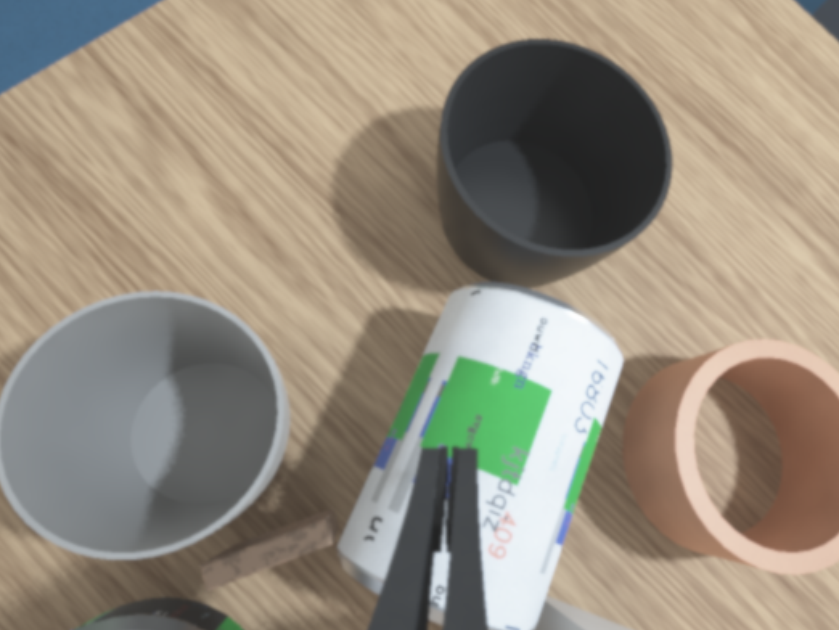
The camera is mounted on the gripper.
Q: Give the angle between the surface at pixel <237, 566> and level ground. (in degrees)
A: 0
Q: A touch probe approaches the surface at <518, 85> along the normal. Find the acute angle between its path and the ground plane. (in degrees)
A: 6
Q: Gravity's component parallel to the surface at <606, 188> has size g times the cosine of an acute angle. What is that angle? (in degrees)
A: 9
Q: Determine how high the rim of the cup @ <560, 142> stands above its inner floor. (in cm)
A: 6.1
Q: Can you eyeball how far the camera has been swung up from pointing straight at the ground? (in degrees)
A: 15
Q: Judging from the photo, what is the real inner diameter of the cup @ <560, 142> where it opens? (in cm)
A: 8.9
